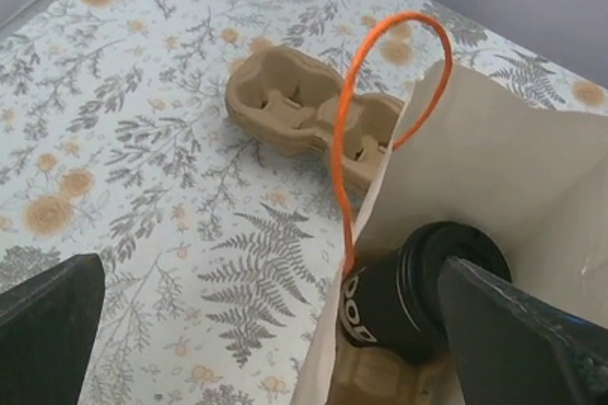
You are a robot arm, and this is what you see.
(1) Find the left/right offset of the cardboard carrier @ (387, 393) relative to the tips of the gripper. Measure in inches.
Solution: 3.3 in right
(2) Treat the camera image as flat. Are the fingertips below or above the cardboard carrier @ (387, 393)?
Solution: Above
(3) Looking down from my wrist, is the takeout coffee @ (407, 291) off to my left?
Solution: No
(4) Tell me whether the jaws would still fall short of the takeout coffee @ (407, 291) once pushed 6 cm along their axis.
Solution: Yes
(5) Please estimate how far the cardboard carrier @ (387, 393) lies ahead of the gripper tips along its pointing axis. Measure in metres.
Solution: 0.092 m
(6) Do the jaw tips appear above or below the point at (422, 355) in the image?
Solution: Above
